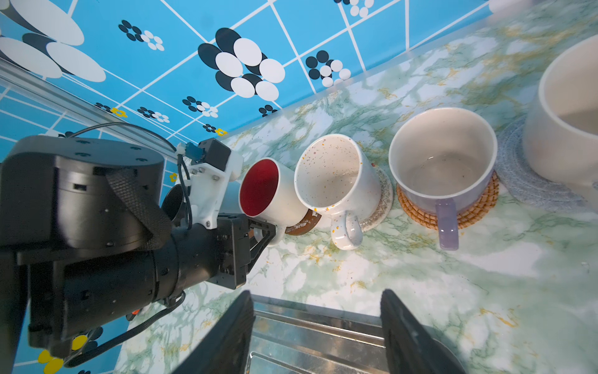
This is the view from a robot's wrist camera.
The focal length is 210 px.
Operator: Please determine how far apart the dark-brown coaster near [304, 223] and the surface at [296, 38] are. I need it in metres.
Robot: About 0.321 metres
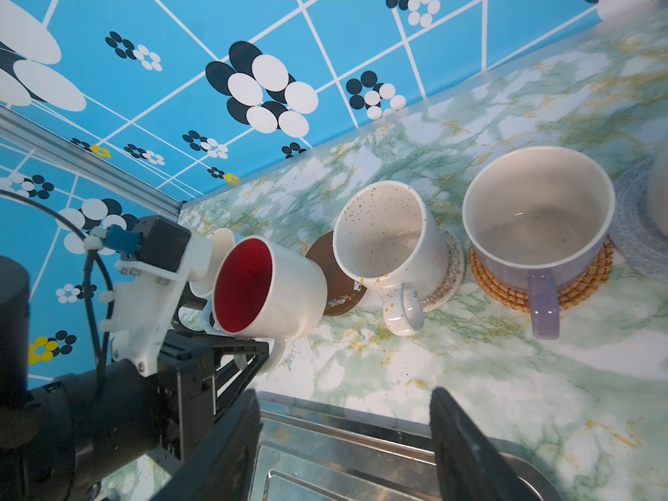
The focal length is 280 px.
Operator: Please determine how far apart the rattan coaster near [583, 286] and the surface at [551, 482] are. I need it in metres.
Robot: About 0.138 metres
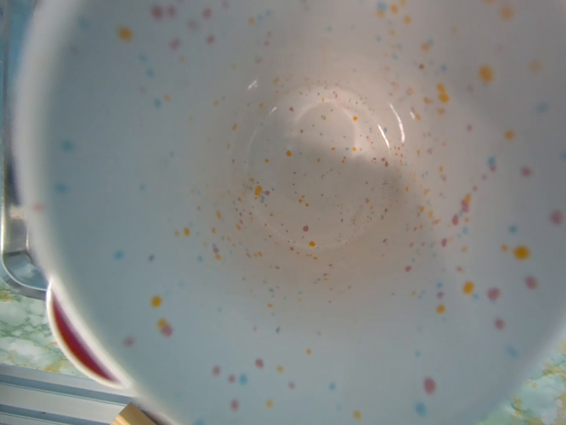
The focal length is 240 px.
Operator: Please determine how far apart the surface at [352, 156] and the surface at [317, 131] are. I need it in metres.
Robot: About 0.021 metres
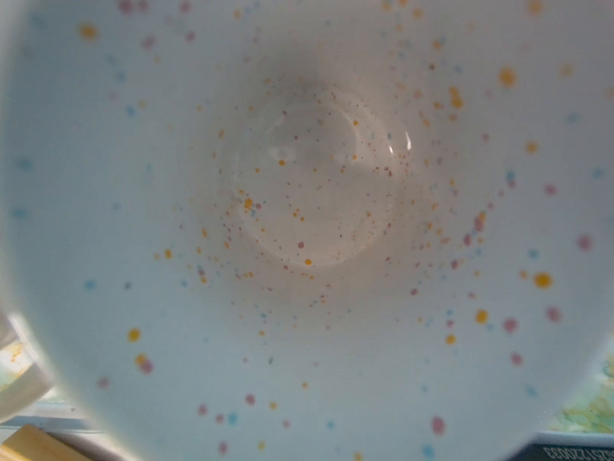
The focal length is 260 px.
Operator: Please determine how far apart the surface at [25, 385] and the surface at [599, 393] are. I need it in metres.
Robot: About 0.291 metres
